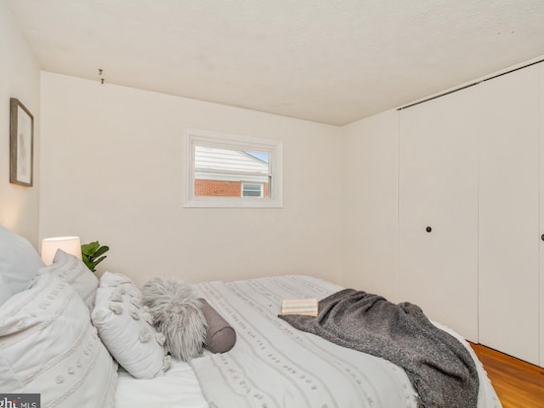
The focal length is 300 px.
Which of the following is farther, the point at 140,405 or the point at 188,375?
the point at 188,375

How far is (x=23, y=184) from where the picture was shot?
212 cm

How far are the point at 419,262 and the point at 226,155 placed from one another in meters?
2.44

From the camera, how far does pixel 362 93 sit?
3019 millimetres

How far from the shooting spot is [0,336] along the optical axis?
0.79 meters

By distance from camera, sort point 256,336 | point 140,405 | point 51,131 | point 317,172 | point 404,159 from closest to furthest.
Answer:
point 140,405, point 256,336, point 51,131, point 404,159, point 317,172

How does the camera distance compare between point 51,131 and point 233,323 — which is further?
point 51,131

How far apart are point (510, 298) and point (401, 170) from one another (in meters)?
1.58

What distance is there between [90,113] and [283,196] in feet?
7.05

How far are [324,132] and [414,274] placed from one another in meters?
2.12

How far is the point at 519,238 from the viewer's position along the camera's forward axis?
233 centimetres

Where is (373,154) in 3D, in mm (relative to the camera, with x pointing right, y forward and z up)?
(1272, 3738, 622)

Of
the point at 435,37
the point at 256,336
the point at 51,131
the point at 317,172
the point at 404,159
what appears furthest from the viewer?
the point at 317,172

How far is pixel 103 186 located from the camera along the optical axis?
2.90m

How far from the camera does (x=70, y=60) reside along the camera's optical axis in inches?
98.4

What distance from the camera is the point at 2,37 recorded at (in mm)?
1778

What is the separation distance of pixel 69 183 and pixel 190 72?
57.3 inches

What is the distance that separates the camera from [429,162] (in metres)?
3.05

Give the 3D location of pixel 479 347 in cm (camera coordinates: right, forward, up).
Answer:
(182, 256, -126)

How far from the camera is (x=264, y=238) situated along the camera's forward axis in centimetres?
367

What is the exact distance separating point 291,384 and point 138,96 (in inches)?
115

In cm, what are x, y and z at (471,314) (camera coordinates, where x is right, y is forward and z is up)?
(181, 264, -100)

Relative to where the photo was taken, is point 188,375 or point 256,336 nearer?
point 188,375
